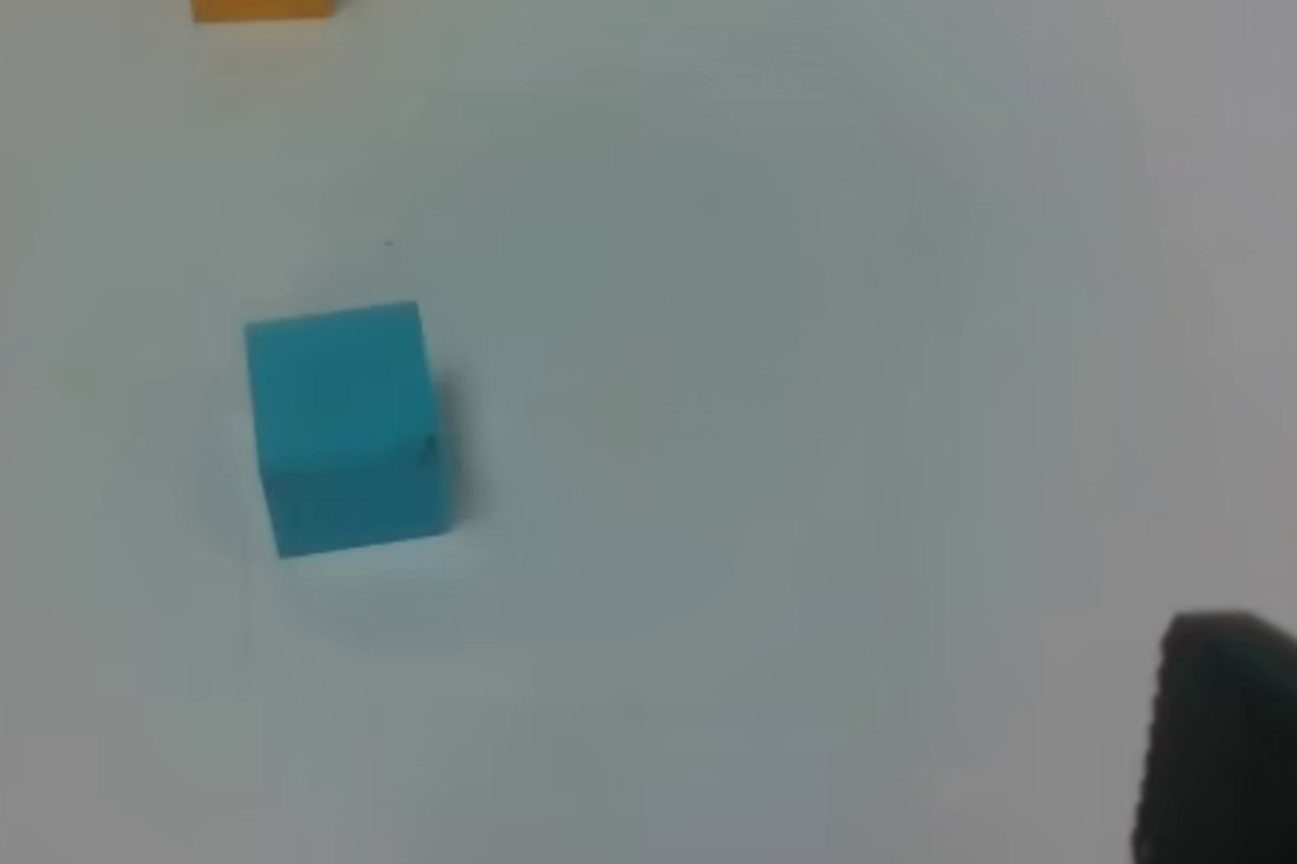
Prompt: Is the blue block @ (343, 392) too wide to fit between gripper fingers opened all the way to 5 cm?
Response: No.

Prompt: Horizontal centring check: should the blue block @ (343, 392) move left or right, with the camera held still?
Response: Right.

